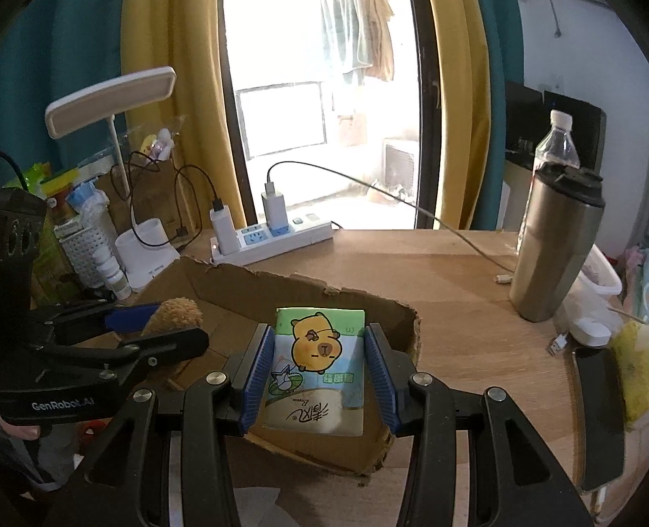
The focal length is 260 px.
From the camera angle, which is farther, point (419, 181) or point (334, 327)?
point (419, 181)

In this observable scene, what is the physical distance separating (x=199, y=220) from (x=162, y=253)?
0.370 feet

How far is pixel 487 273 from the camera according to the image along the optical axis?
301 mm

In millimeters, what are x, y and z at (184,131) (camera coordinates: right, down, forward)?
(-286, -273, 424)

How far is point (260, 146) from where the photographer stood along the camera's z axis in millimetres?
1775

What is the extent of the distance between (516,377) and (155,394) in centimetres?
27.2

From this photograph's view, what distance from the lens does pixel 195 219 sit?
0.459 m

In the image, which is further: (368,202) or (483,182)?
(368,202)

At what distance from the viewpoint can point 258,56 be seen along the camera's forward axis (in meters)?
1.368

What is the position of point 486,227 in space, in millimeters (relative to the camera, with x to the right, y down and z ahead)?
(681, -149, 924)

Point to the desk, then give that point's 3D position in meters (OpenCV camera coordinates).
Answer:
[468, 281], at (0.184, 0.023, 0.294)

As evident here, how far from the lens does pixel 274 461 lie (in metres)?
0.152

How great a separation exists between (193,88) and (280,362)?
53.3 centimetres

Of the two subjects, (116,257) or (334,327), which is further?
(116,257)

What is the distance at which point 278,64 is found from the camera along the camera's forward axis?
1.375 meters

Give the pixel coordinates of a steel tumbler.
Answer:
(552, 256)

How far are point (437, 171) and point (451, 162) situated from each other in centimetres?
34.0

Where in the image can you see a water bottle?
[558,139]

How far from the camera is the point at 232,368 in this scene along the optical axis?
0.086 m

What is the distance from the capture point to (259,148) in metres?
1.779

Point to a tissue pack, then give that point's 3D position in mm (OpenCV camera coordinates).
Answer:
[316, 368], at (-3, 48, 112)
